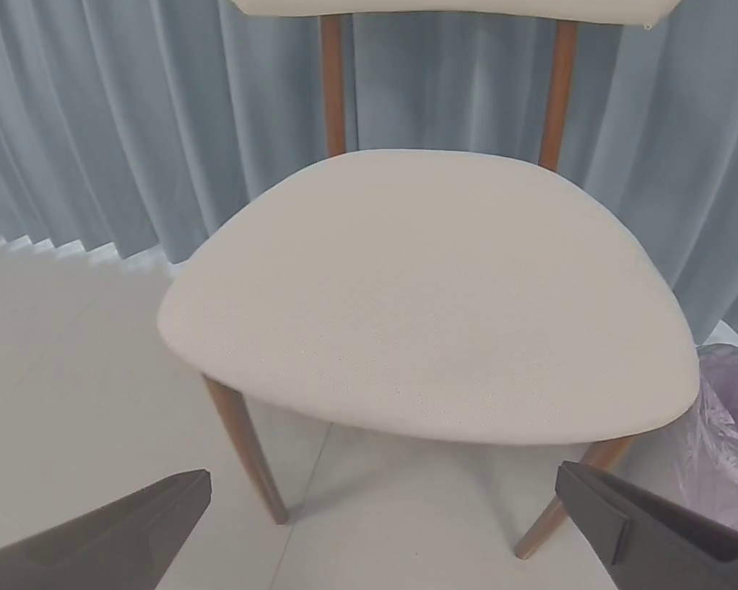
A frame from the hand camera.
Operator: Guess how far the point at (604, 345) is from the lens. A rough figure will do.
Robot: About 21 centimetres.
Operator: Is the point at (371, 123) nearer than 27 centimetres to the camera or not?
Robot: No.
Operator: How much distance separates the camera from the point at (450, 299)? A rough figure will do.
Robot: About 25 centimetres.
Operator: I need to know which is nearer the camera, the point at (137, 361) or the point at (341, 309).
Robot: The point at (341, 309).
